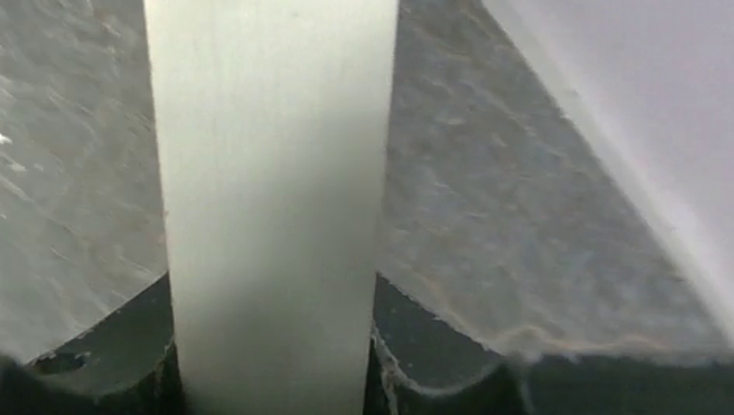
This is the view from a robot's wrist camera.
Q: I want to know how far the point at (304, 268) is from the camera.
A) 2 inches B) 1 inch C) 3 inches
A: C
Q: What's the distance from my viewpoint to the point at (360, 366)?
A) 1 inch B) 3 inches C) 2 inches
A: B
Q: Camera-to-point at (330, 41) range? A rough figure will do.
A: 2 inches
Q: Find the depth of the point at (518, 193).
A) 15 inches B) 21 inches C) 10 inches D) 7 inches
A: B
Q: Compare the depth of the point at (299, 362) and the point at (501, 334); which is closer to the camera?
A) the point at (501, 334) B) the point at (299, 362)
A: B
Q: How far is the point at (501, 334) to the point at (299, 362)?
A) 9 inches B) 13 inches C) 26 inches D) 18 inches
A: D
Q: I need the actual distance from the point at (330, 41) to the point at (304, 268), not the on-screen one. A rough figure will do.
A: 1 inch
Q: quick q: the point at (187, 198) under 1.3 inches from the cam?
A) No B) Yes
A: A
